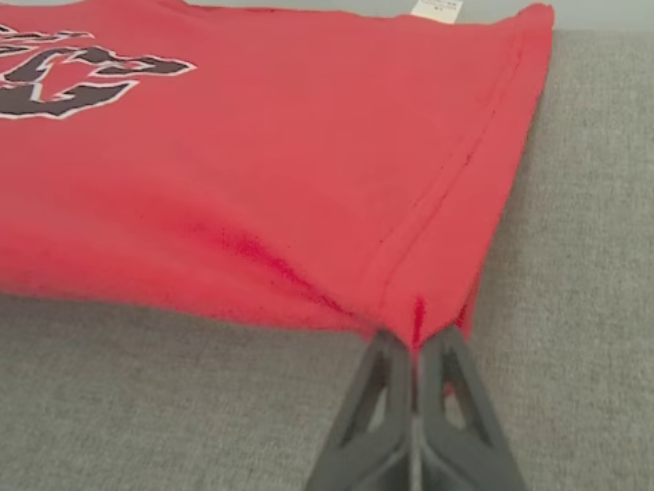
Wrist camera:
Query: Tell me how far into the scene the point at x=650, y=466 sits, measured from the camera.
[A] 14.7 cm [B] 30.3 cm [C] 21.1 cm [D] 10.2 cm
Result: [A]
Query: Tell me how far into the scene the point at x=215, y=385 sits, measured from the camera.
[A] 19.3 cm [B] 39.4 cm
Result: [A]
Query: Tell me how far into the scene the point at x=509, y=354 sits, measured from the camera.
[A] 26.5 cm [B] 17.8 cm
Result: [B]
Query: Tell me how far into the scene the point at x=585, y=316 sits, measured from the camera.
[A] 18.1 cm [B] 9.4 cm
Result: [A]
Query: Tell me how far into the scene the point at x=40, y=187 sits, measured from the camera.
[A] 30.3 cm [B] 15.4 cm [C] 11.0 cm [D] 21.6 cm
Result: [D]
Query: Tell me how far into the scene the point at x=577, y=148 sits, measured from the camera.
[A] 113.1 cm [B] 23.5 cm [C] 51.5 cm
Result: [B]
